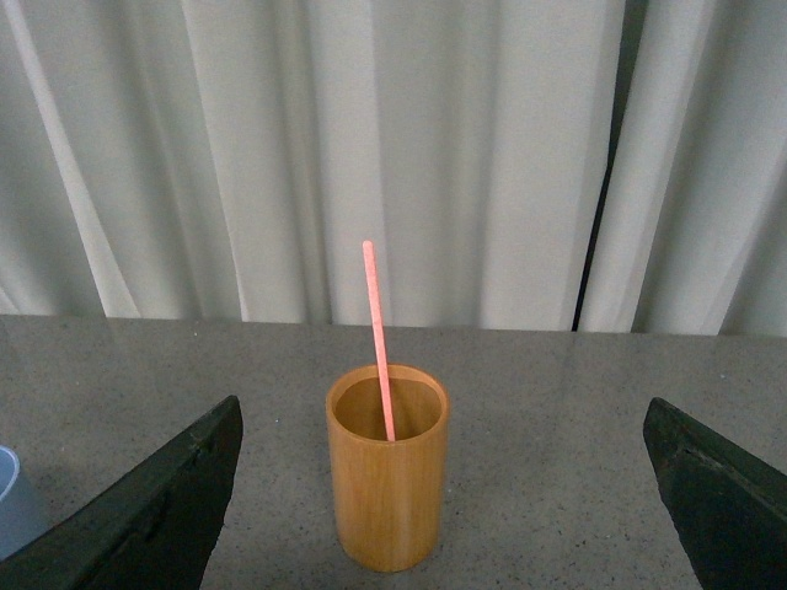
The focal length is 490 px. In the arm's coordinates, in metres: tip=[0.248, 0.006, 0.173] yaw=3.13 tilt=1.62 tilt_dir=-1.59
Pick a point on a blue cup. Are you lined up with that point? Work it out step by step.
Blue cup: pixel (22, 516)
Where the gripper would land, going straight down: below the image
Gap right in the image ≈ -0.252 m
Gap up in the image ≈ 0.136 m
Image right, in the arm's axes = (cos(yaw), sin(yaw)) = (cos(3.13), sin(3.13)) = (-1.000, 0.012)
Image up, in the arm's axes = (-sin(yaw), cos(yaw)) = (-0.012, -1.000)
Move = gap right × image right + gap up × image up = -0.252 × (-1.000, 0.012) + 0.136 × (-0.012, -1.000) = (0.250, -0.139) m
New position = tip + move = (0.248, 0.006) + (0.250, -0.139) = (0.498, -0.133) m
Distance to move = √(0.250² + (-0.139)²) = 0.286 m
Lined up (within 0.02 m)? 0.286 ≥ 0.02, so no
